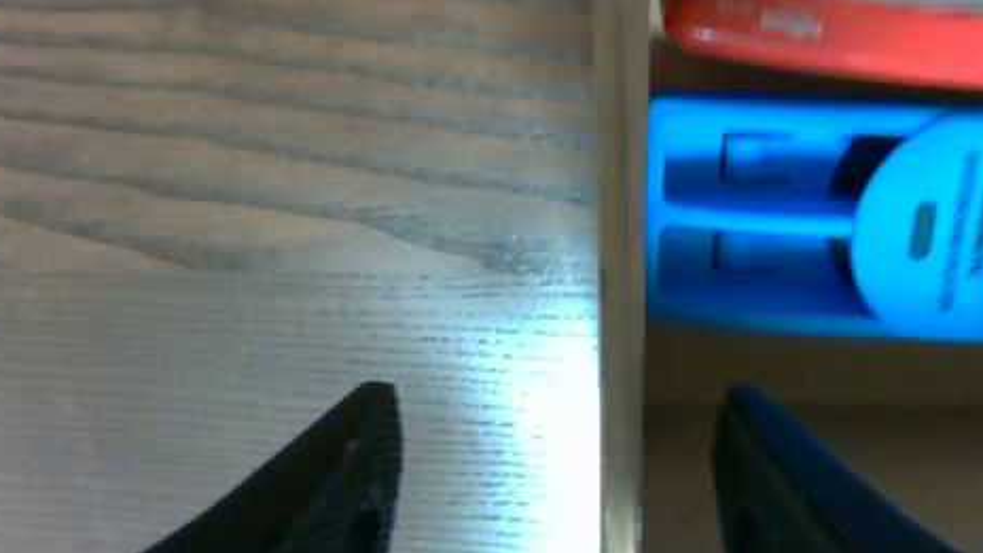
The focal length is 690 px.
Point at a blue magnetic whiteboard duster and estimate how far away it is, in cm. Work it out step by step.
Location: (859, 219)
Edges: (933, 337), (940, 108)
Size in the image = √((940 − 933)² + (337 − 108)²) = 229 px
Physical size ≈ 5.0 cm
Distance = focal length × physical size ÷ size in the image = 690 × 5.0 ÷ 229 = 15.1 cm
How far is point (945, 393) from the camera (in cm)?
18.3
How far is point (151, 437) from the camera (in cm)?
20.2
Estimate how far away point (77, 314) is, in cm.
19.3
